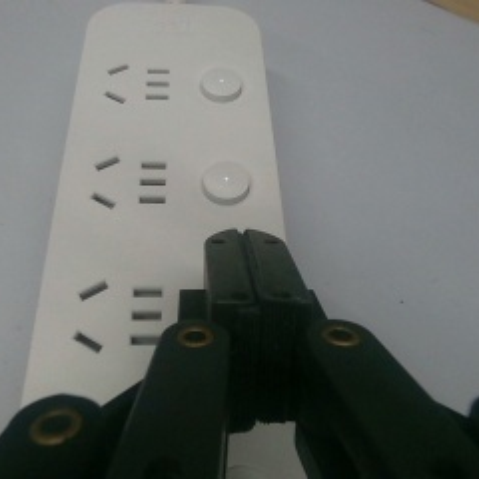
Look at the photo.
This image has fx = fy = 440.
Prompt: Before the grasp: does the round switch button at (226,180) fit within a 30 millimeters grip aperture? Return JSON.
Response: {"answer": true}

